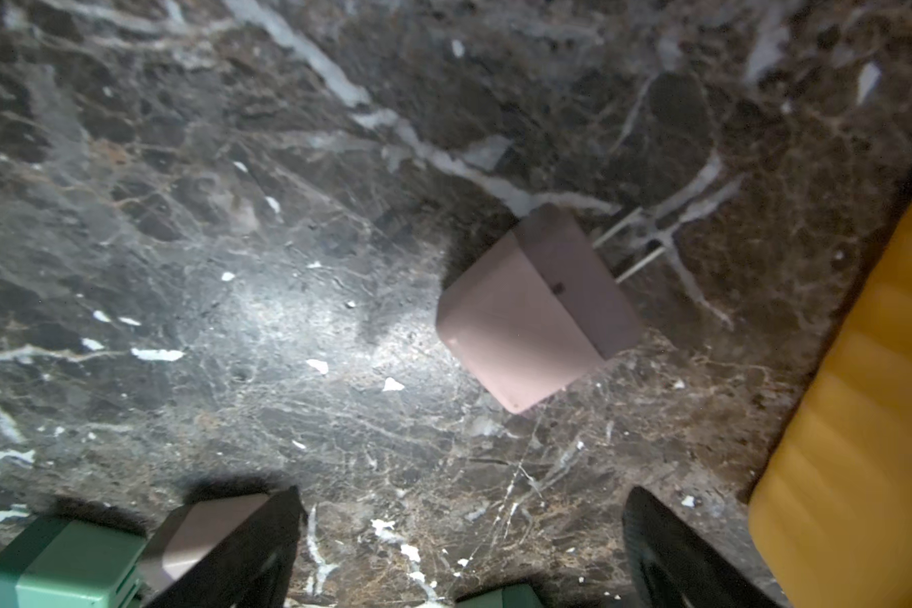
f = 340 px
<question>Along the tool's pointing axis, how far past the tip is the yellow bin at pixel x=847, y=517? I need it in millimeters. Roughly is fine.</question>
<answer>10</answer>
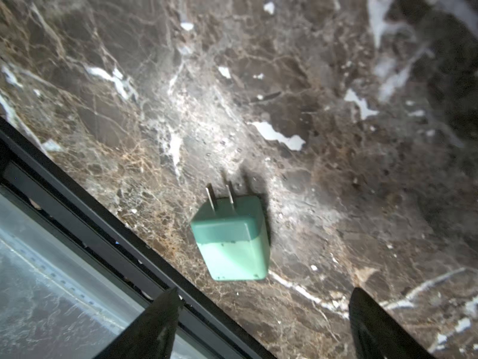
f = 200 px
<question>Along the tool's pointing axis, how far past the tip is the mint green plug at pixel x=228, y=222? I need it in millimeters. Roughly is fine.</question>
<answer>29</answer>
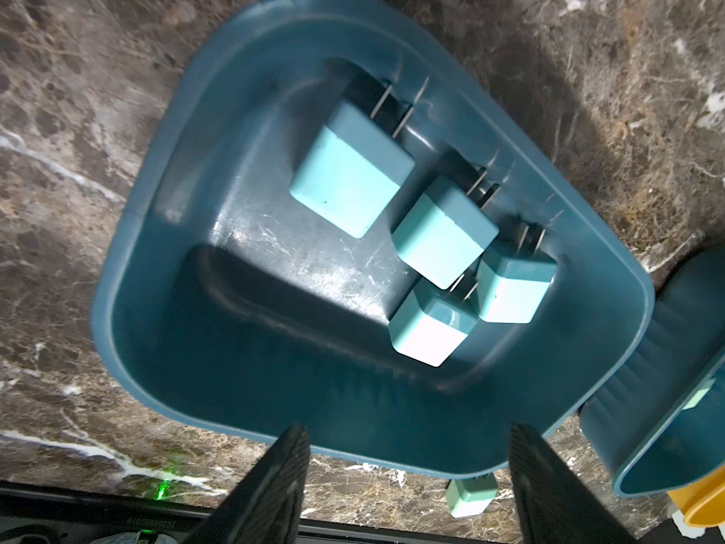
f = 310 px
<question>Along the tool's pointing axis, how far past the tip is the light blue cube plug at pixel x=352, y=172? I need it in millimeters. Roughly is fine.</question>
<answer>73</answer>
